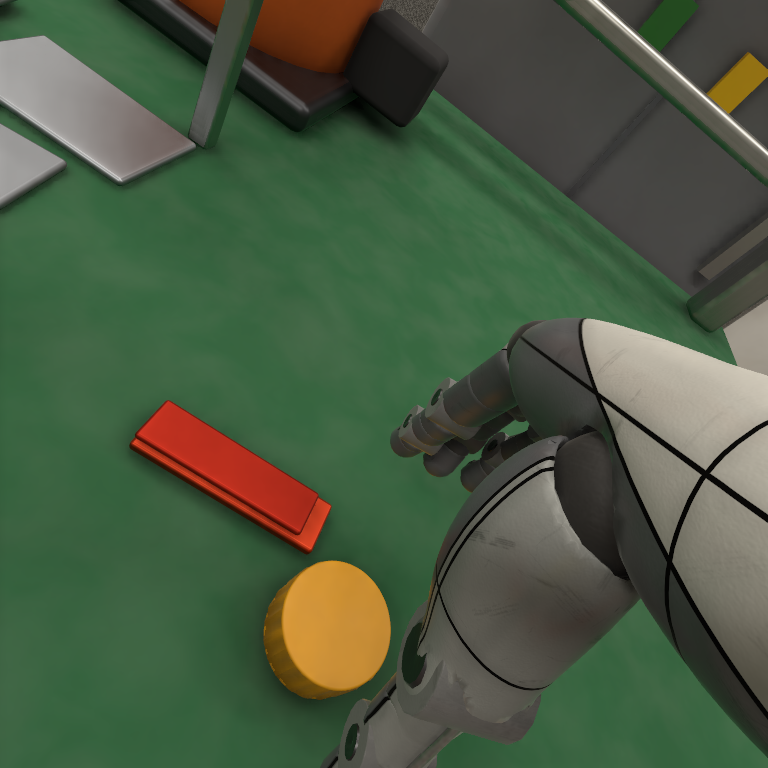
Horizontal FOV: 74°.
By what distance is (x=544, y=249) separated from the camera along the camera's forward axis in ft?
2.17

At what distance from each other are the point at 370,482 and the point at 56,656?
16.4cm

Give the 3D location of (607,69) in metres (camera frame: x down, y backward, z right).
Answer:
(-0.565, -0.911, 0.401)

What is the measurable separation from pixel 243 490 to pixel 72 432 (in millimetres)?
80

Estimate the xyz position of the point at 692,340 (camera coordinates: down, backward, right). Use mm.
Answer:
(-66, -764, 465)

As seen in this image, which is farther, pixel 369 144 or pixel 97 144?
pixel 369 144

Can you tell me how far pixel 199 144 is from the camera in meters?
0.40

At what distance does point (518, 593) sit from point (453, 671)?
24mm

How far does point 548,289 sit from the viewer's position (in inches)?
23.40

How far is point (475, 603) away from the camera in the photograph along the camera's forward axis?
0.289ft

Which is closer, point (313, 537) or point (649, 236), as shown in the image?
point (313, 537)

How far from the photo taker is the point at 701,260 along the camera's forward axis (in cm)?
106.5

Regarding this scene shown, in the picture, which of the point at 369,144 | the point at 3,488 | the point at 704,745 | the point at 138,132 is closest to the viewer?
the point at 3,488

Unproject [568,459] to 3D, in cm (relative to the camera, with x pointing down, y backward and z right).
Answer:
(1.3, -8.5, 3.1)

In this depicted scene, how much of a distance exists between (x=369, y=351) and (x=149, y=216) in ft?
0.55

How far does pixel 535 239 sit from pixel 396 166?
8.46 inches

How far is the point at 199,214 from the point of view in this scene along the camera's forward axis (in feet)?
1.16

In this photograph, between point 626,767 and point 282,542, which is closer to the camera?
point 282,542

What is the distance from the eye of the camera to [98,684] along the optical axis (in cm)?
18.2

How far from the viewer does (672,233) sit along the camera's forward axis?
104.8 centimetres

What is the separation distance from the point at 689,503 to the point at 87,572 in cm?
21.6

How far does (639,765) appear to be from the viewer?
0.28m

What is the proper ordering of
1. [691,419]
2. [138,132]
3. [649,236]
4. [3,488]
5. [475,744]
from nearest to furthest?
[691,419], [3,488], [475,744], [138,132], [649,236]
